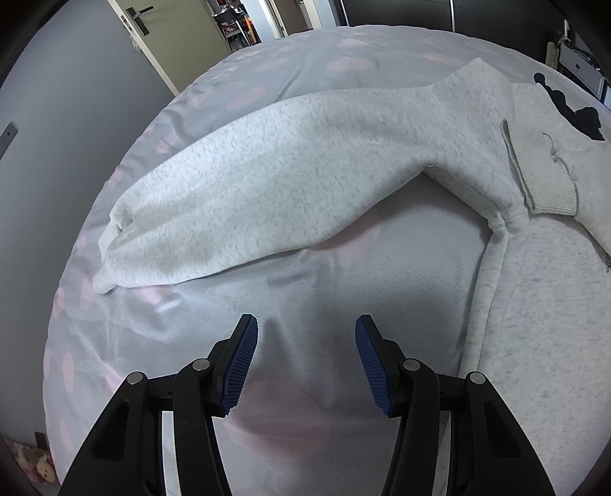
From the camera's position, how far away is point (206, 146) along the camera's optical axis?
0.710ft

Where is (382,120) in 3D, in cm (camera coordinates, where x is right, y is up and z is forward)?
(6.3, 11.2, 16.1)

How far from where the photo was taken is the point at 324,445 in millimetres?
103

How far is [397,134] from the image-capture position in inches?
6.28

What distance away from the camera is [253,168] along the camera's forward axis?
212mm

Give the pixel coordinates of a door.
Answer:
(172,41)

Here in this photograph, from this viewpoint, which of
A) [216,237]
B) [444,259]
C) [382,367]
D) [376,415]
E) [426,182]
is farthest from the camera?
[216,237]

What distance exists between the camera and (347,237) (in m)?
0.154

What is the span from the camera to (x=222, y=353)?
0.085 meters

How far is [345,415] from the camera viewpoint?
0.109 m

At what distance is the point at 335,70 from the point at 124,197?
1.139 ft

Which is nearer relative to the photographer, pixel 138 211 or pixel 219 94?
pixel 138 211

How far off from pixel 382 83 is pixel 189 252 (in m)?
0.298

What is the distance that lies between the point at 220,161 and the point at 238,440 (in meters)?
0.251

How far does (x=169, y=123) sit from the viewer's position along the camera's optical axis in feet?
1.246

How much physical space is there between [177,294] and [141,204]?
142mm

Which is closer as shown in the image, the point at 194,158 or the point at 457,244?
the point at 457,244

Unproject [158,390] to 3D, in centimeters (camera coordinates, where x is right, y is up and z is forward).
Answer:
(-5.4, -4.9, 6.4)
